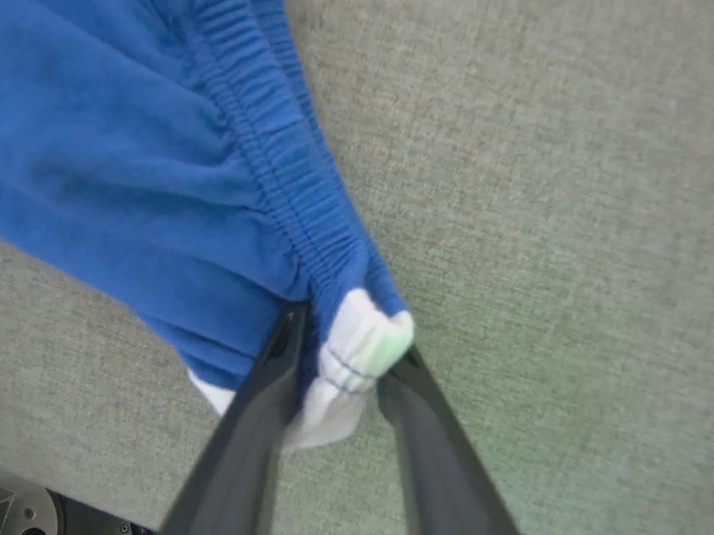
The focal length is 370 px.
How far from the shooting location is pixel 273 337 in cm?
7.9

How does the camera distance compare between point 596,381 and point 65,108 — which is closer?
point 65,108

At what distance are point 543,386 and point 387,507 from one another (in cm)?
5.7

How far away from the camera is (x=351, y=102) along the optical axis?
4.03 inches

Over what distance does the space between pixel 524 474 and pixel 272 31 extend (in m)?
0.141

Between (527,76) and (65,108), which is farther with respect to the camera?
(527,76)

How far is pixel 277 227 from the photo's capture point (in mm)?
91

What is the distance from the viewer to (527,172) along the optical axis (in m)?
0.104

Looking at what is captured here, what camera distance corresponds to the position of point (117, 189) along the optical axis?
86 mm

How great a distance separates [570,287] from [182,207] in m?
0.106

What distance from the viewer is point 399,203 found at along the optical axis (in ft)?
0.340

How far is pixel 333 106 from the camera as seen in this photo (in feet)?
0.336

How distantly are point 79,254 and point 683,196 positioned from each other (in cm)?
16.6

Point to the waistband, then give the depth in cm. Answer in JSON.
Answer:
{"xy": [283, 172], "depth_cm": 8.9}

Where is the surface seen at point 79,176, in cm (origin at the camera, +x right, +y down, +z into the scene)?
(-6.6, -2.2, 8.3)

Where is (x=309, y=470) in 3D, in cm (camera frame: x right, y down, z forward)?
(-1.4, 6.0, 10.7)

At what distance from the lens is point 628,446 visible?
0.352ft
